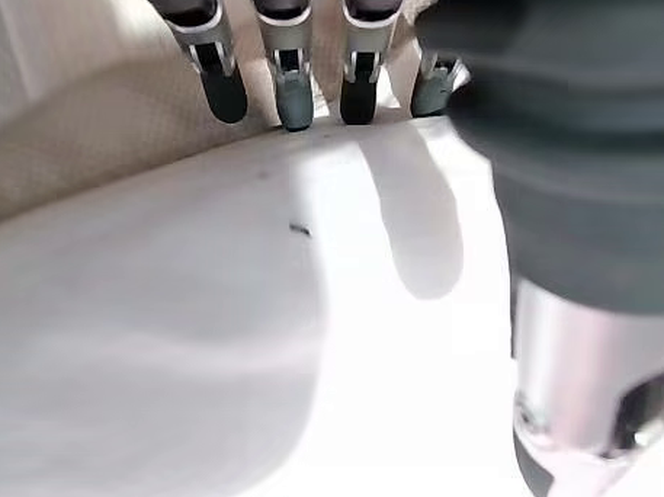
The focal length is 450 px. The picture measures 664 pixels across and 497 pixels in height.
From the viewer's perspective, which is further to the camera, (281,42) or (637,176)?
(281,42)

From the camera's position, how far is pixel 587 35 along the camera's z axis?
58 millimetres

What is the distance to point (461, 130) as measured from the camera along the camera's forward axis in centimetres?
7.6

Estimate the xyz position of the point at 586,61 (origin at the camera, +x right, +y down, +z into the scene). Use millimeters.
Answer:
(32, -24, 59)

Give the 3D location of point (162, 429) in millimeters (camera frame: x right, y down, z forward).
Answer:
(-55, 59, 146)

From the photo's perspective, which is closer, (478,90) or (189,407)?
(478,90)

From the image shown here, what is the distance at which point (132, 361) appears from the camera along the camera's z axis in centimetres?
14.2

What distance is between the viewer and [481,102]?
0.072 m

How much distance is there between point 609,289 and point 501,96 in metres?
0.036

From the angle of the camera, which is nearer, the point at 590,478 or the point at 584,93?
the point at 584,93

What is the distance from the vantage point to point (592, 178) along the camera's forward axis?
0.066m

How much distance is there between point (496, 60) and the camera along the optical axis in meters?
0.065

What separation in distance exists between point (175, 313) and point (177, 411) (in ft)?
0.106

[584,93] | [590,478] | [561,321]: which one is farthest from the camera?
[590,478]

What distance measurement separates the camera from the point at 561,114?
0.064 metres

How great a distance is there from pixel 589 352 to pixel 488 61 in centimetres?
5.4

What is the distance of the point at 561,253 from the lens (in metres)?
0.077

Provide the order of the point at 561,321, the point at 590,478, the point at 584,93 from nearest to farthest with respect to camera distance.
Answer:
the point at 584,93 < the point at 561,321 < the point at 590,478

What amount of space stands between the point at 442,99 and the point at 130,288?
12.0cm

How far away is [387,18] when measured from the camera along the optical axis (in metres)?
0.133

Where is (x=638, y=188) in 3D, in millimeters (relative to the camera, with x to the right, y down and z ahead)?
(42, -8, 65)

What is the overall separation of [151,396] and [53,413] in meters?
0.029

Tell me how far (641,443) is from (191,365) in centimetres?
12.5
